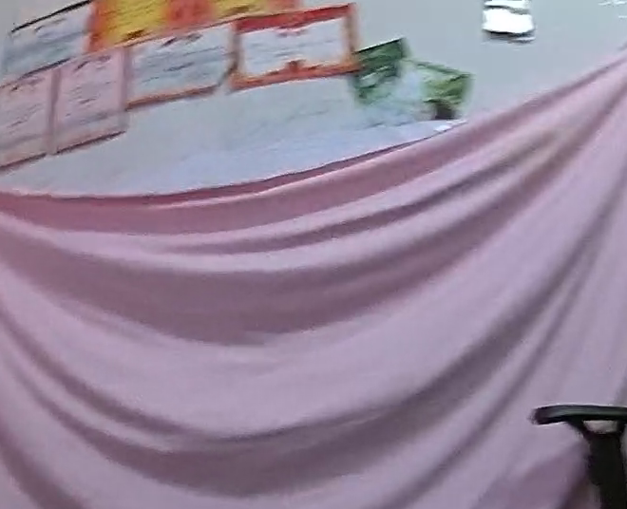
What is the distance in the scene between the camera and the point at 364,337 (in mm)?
1016

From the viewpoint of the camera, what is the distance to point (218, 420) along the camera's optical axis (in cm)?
98.2

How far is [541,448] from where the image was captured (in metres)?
0.903

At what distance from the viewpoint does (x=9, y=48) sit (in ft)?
4.690

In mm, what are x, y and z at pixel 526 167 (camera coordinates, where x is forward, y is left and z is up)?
(1065, -401, 183)

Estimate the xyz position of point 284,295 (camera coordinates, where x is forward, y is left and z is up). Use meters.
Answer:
(1.052, 0.052, -0.074)

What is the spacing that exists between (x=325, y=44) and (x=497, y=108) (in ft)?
1.309

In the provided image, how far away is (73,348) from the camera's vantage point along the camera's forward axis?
1064 millimetres

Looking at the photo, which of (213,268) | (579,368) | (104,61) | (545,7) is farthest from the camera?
(104,61)

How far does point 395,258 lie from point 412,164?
0.632ft

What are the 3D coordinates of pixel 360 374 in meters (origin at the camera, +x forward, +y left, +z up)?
(0.984, -0.081, -0.205)

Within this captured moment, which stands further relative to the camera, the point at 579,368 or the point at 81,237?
the point at 81,237

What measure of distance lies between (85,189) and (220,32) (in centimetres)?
47.8

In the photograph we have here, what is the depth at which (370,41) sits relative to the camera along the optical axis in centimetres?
124.3

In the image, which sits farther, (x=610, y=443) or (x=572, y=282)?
(x=572, y=282)

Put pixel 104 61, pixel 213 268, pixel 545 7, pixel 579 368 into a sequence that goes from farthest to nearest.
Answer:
pixel 104 61 → pixel 545 7 → pixel 213 268 → pixel 579 368

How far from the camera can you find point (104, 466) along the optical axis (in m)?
0.985

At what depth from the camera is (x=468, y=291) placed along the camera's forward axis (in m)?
1.011

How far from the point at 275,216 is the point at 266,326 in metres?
0.206

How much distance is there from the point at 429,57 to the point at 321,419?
0.797 meters

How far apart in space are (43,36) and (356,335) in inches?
46.62

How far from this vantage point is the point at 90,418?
1.008m

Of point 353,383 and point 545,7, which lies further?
point 545,7
